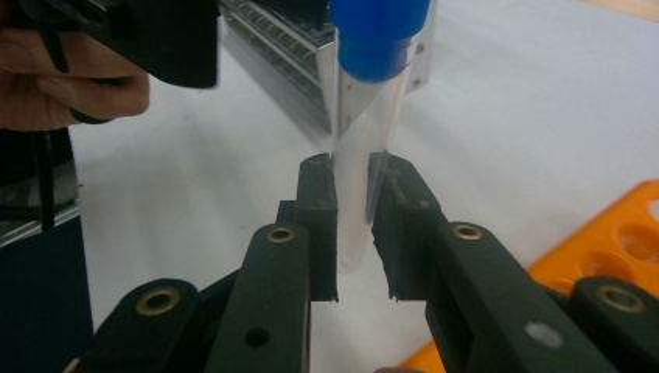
Query: Could you estimate how much farther pixel column 406, row 135 is from the camera than pixel column 317, row 59? Answer in centimetres. Number only.
Result: 3.5
Query: Could you estimate how much farther pixel column 513, row 117 is from the camera than pixel column 619, row 213? Answer in centimetres. Number only.
Result: 11.0
Query: Could you estimate how much farther pixel column 585, row 19 is from the camera than pixel column 622, row 260? Answer in centimetres. Number only.
Result: 18.6
Query: Depth reading at pixel column 523, row 162? Answer in centimetres. Number only.
Result: 22.8
Query: So how far is pixel column 317, row 59 from pixel column 585, row 19? Answer in centimetres. Number only.
Result: 27.7
Query: Estimate how far pixel column 622, row 260 lies from pixel column 513, row 117 in the physical scene. Answer in centimetres. Number only.
Result: 14.9
Query: I need the actual distance from pixel column 523, row 162 to pixel column 619, row 213, not the on-screen one. Answer in centimetres. Number only.
Result: 8.8
